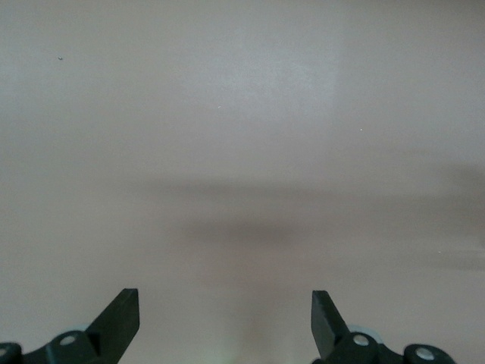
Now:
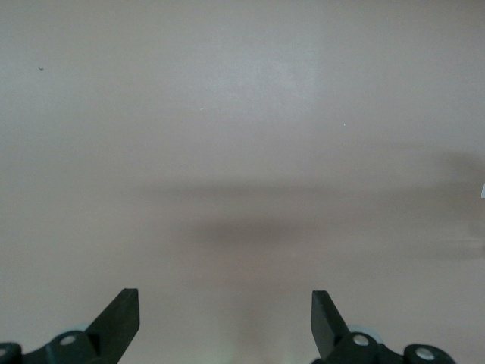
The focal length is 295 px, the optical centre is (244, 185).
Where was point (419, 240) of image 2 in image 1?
[428, 248]
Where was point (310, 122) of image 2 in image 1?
[327, 125]
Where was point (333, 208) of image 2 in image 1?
[344, 212]
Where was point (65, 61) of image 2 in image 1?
[85, 52]
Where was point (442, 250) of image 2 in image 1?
[451, 259]
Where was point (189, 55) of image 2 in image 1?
[210, 52]
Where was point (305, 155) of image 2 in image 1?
[320, 158]
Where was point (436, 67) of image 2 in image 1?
[455, 77]
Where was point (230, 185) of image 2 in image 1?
[244, 184]
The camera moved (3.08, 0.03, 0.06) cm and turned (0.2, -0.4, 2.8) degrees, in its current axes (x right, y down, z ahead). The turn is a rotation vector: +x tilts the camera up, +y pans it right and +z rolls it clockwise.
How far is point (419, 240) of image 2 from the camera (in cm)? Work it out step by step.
Same point in image 1: (428, 248)
Lens distortion: small
Corrected for the turn = (428, 248) rotated by (-0.2, 0.4, -2.8) degrees = (434, 240)
Parallax in x = 434 - 419 = 15 px
Pixels from centre = 434 - 244 = 190 px
Depth = (focal length * move right - pixels from centre * move ahead) / parallax = (295 * 3.08 - 190 * 0.06) / 15 = (908.6 - 11.4) / 15 = 897.2 / 15 = 59.8 cm
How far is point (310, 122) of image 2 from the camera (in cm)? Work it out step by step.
Same point in image 1: (327, 125)
Lens distortion: small
Corrected for the turn = (327, 125) rotated by (-0.2, 0.4, -2.8) degrees = (326, 122)
Parallax in x = 326 - 310 = 16 px
Pixels from centre = 326 - 244 = 82 px
Depth = (focal length * move right - pixels from centre * move ahead) / parallax = (295 * 3.08 - 82 * 0.06) / 16 = (908.6 - 4.92) / 16 = 903.68 / 16 = 56.5 cm
